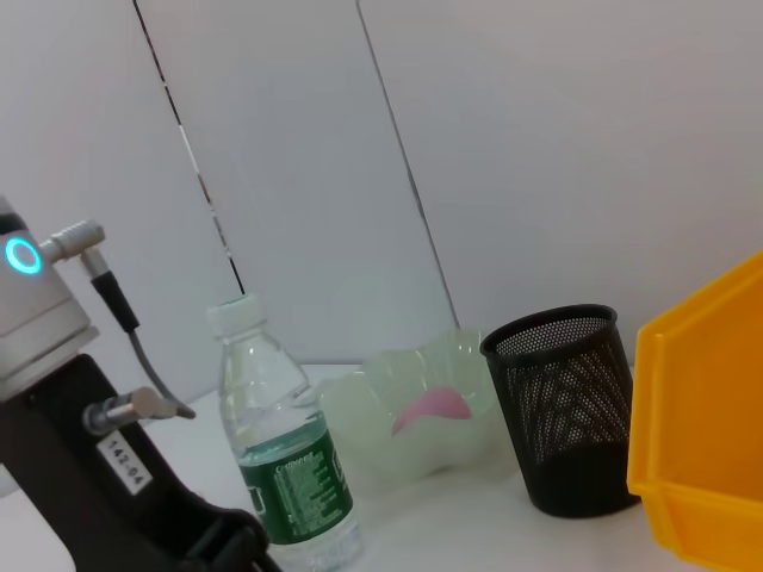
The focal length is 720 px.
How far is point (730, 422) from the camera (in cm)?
34.3
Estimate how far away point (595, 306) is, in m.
0.45
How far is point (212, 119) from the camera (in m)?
0.94
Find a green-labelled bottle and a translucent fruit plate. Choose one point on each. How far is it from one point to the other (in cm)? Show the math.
Green-labelled bottle: at (280, 453), depth ≈ 42.9 cm
Translucent fruit plate: at (359, 417), depth ≈ 62.9 cm
Difference across the image ≈ 4.1 cm
Depth difference = 62.9 - 42.9 = 20.0 cm
Straight-line distance = √(difference across the image² + depth difference²) = √(4.1² + 20.0²) = 20.4 cm
